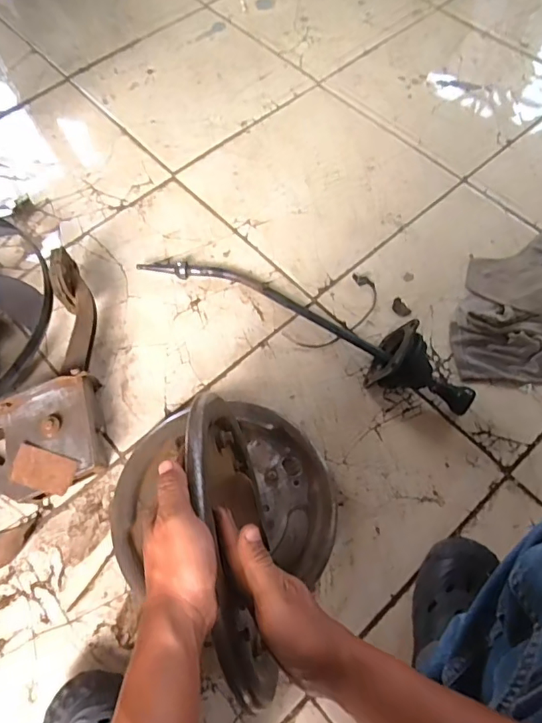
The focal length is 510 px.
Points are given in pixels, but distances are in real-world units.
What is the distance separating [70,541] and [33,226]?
1.878ft

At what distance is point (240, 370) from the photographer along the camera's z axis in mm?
804

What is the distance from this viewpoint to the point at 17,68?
107.5cm

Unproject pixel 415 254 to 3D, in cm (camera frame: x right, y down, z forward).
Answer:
(25.5, -18.8, 88.8)

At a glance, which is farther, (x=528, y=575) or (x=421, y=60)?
(x=421, y=60)

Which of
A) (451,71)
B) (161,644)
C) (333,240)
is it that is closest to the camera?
(161,644)

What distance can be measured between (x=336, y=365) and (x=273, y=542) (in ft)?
0.953

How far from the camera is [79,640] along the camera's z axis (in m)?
0.645

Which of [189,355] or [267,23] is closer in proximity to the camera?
[189,355]

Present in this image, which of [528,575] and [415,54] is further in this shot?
[415,54]

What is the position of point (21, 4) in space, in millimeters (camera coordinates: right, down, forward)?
(-570, -815, 1153)

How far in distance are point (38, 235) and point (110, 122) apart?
285 millimetres

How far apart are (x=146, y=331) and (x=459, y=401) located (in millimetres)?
503

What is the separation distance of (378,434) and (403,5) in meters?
0.977

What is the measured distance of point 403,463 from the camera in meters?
0.736

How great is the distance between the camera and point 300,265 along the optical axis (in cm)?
88.0

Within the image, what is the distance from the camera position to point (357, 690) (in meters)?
0.339

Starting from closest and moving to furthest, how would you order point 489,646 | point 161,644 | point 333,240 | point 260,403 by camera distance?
point 161,644
point 489,646
point 260,403
point 333,240

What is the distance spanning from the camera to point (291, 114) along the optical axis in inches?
40.01

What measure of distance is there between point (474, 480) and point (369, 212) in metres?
0.499

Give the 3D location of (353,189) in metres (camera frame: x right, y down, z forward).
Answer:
(0.153, -0.319, 0.938)

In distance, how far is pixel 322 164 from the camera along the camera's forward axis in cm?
96.0

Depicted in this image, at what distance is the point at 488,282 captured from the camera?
0.848m
